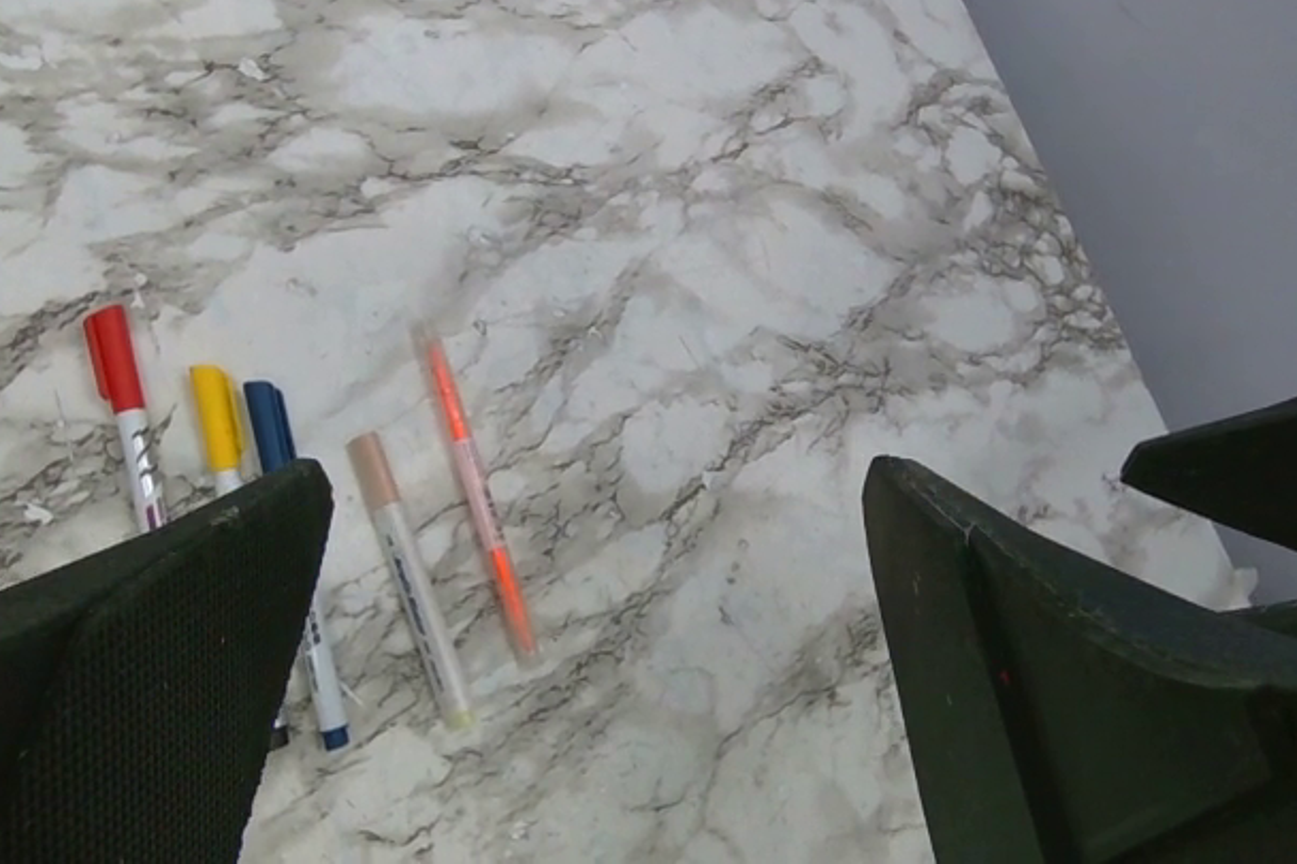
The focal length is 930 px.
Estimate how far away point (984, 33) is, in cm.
71.7
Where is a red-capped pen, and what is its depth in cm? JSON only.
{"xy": [109, 331], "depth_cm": 34.1}
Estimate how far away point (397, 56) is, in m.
0.444
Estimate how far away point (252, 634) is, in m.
0.119
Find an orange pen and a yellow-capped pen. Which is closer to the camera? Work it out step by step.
Orange pen: at (466, 459), depth: about 39.8 cm
Yellow-capped pen: at (216, 406), depth: about 35.1 cm
Compare the depths: 35.1 < 39.8
Closer: yellow-capped pen
